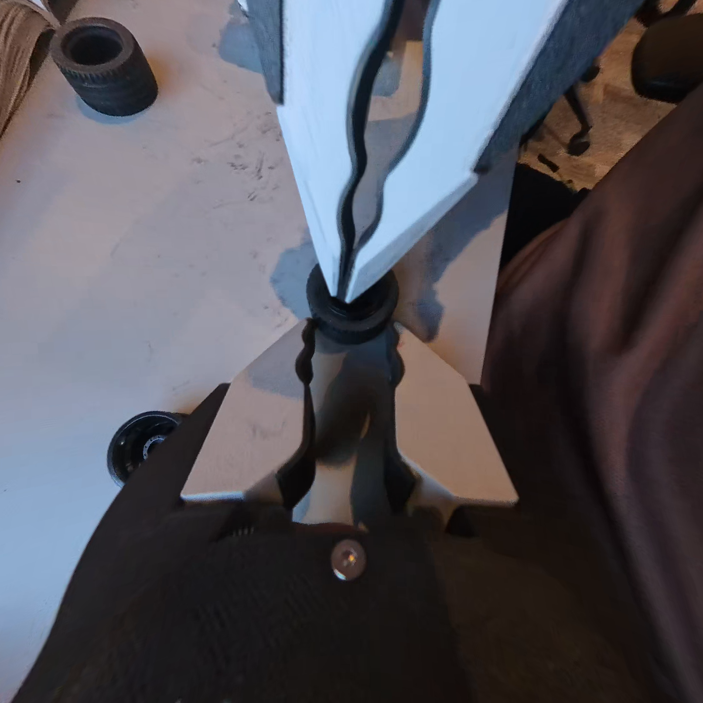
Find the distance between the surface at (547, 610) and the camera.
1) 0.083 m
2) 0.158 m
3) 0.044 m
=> 3
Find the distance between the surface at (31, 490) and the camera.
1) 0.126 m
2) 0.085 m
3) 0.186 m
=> 1
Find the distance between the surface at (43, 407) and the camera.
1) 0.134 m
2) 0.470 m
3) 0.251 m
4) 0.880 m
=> 1
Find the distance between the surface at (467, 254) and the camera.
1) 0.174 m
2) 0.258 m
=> 1
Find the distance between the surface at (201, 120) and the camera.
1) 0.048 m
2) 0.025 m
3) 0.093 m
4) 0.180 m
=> 4
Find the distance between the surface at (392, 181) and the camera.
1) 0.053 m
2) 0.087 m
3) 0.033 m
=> 2
